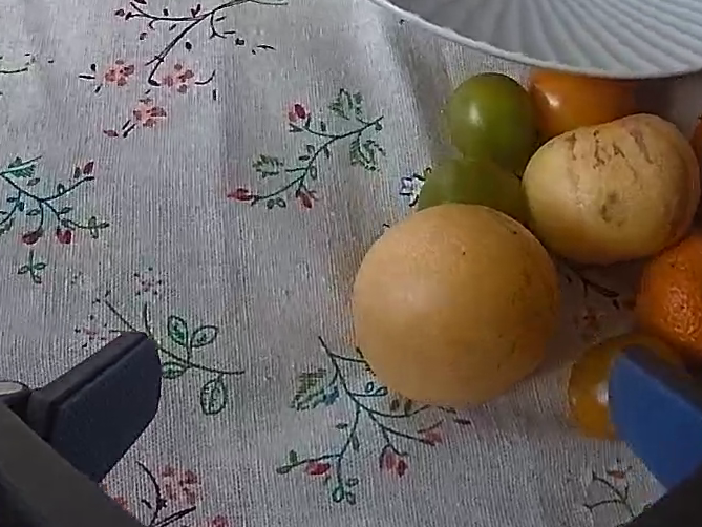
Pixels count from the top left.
Q1. If the robot picked up the large yellow-orange fruit seen at (455, 307), which horizontal direction would it need to carry it to reach the pale speckled fruit seen at (611, 190)? Answer in JSON.
A1. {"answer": "right"}

Q2. The large yellow-orange fruit seen at (455, 307) is the goal: which vertical direction on screen gets the pale speckled fruit seen at (611, 190) there? Answer in JSON.
A2. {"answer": "down"}

Q3. Is the width of the large yellow-orange fruit seen at (455, 307) under 0.11 m? Answer in JSON.
A3. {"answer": true}

